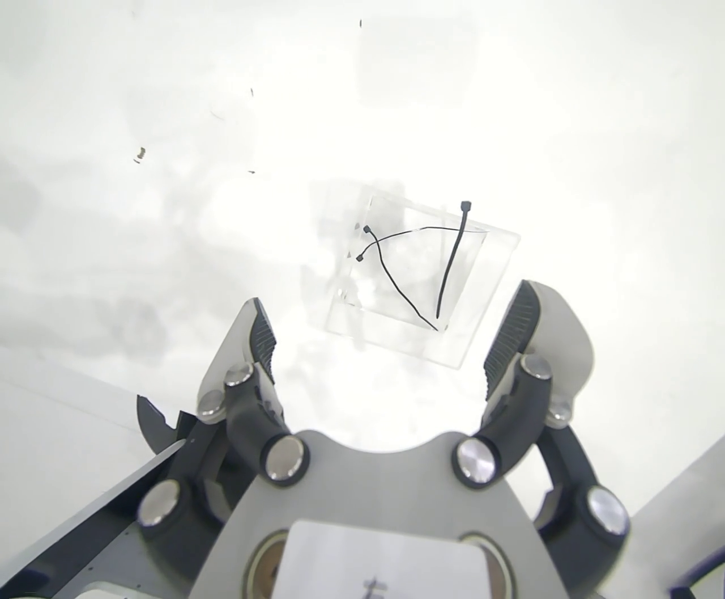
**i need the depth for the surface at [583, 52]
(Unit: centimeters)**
14.6 centimeters

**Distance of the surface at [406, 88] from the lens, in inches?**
6.1 inches

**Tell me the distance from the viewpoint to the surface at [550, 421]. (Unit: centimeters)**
6.8 centimeters

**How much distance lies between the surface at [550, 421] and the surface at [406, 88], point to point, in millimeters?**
182 millimeters

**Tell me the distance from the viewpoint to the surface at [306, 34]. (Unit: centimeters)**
15.0 centimeters

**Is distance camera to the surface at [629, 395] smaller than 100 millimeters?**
No

